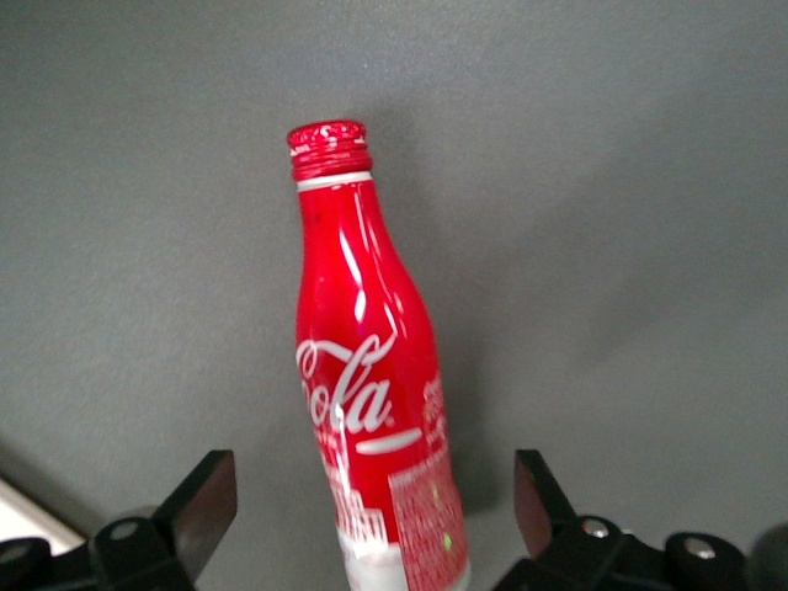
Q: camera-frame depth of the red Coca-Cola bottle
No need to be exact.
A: About 14 cm.
